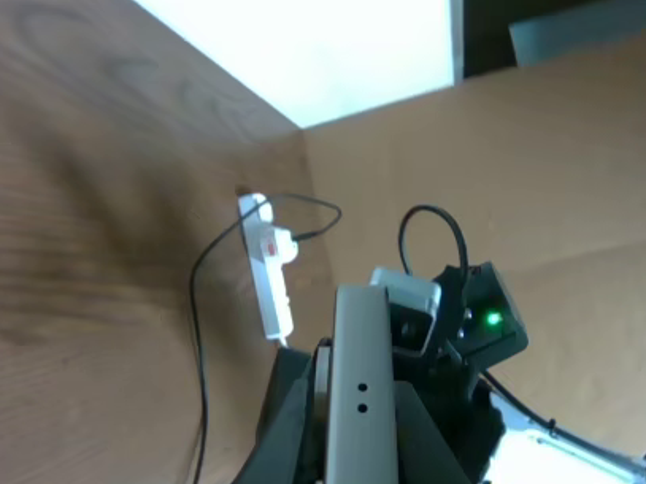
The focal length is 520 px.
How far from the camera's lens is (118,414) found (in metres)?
0.43

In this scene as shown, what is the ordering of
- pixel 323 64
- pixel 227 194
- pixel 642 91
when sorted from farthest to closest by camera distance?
pixel 642 91, pixel 323 64, pixel 227 194

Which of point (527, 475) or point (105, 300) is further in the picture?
point (105, 300)

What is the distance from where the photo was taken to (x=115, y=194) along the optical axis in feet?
1.59

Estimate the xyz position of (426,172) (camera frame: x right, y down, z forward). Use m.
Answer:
(0.224, -0.151, 1.094)

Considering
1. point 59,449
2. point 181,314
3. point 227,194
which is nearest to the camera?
point 59,449

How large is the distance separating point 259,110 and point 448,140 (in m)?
0.41

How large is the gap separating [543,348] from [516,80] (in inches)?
21.66

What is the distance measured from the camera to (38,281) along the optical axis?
1.244 ft

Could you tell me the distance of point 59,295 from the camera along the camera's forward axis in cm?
39.6

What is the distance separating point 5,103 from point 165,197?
200mm

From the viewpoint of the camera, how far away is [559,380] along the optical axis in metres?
0.99

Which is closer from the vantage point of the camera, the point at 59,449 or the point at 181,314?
the point at 59,449

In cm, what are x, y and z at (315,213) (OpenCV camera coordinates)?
(-1.5, -6.5, 116.2)

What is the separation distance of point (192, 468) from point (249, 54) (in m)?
0.57

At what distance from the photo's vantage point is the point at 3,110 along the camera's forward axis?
38.2 centimetres

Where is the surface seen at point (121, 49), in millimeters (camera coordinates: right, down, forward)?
(-208, -200, 548)

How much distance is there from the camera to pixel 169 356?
51.2 centimetres

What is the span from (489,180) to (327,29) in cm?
48.7

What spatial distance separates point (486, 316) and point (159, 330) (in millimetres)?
308

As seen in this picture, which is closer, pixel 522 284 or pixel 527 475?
pixel 527 475

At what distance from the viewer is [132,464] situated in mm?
429

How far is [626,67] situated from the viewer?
3.113 feet
